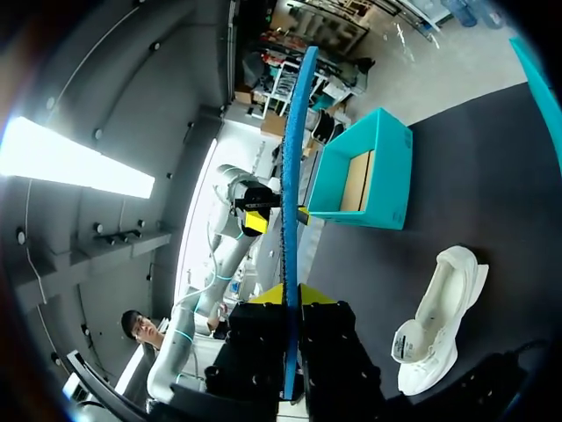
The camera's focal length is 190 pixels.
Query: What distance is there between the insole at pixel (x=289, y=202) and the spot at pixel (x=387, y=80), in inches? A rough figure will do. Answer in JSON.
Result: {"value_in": 112}
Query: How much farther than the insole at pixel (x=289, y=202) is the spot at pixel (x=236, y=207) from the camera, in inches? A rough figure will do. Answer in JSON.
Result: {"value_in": 9}
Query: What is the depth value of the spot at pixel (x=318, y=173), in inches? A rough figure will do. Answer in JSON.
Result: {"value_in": 29}
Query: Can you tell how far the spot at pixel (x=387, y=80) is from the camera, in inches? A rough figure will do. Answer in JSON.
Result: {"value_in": 70}
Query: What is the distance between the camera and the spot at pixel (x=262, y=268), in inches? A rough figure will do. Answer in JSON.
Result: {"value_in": 81}
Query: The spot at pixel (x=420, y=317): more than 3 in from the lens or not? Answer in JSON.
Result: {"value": true}
